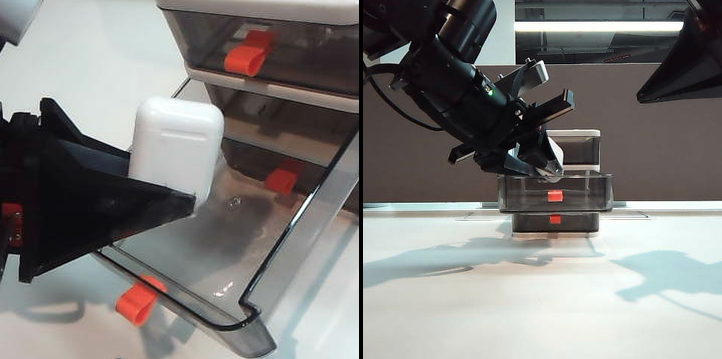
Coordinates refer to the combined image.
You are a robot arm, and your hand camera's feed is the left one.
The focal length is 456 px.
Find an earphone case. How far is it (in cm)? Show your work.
Pixel: (174, 148)
Opposite edges: (167, 187), (184, 100)
Span in the image = sqrt((184 - 167)**2 + (187 - 100)**2) = 89 px
True span ~ 4.2 cm
Depth = focal length * true span / span in the image = 456 * 4.2 / 89 = 21.5 cm
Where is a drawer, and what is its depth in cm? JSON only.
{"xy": [290, 246], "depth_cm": 20.2}
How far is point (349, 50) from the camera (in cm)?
19.8
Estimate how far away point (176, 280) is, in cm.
31.8
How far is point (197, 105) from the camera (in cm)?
21.6
